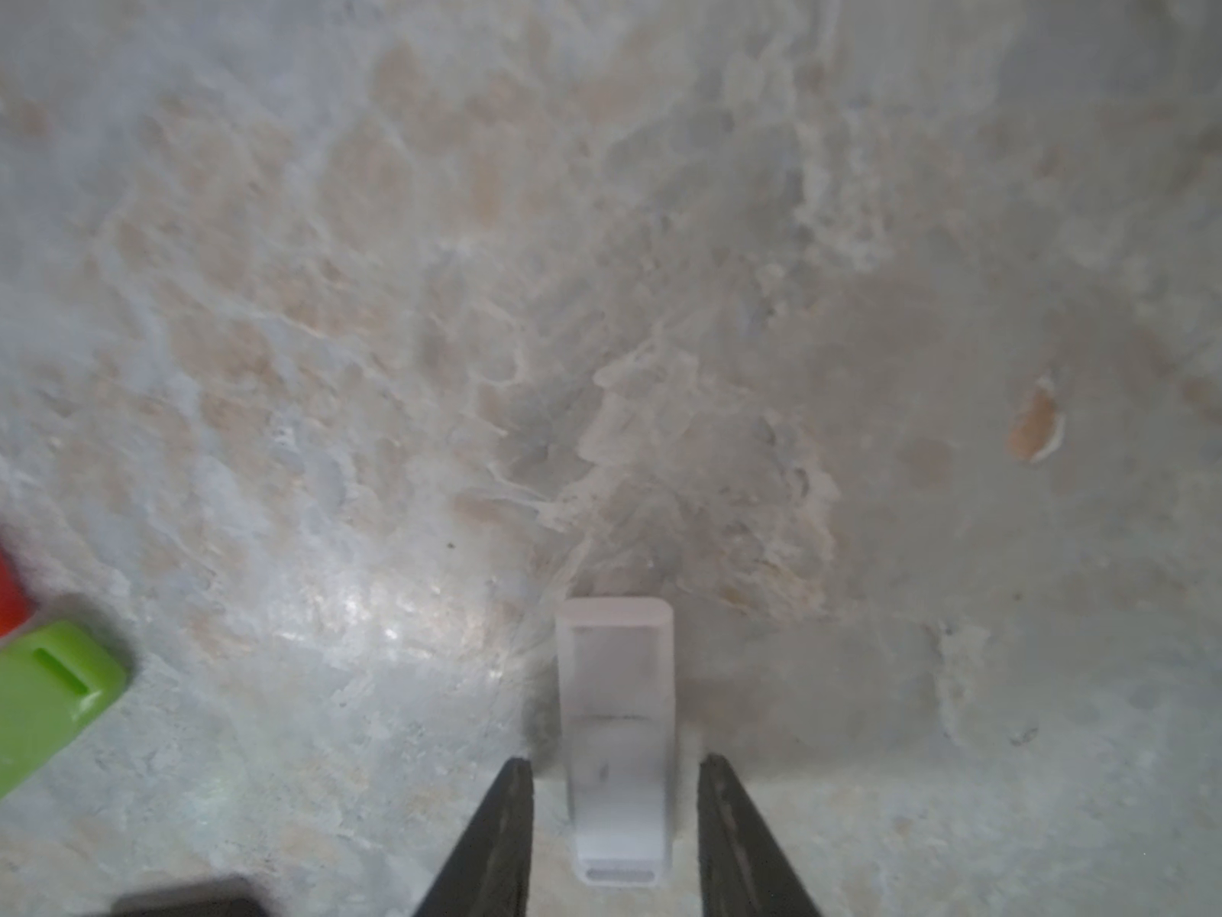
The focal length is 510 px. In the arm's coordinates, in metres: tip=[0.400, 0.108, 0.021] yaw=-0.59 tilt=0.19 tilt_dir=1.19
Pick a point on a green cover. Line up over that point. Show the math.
Green cover: at (52, 679)
Spot straight below the gripper: (617, 780)
Offset right in the image ≈ -0.102 m
Offset up in the image ≈ 0.019 m
Image right, in the arm's axes = (cos(yaw), sin(yaw)) = (cos(-0.59), sin(-0.59)) = (0.831, -0.556)
Image up, in the arm's axes = (-sin(yaw), cos(yaw)) = (0.556, 0.831)
Move = offset right × image right + offset up × image up = -0.102 × (0.831, -0.556) + 0.019 × (0.556, 0.831) = (-0.074, 0.073) m
New position = tip + move = (0.400, 0.108) + (-0.074, 0.073) = (0.326, 0.181) m
Distance to move = √((-0.074)² + 0.073²) = 0.104 m
Lined up before the move (within 0.02 m)? 0.104 ≥ 0.02, so no
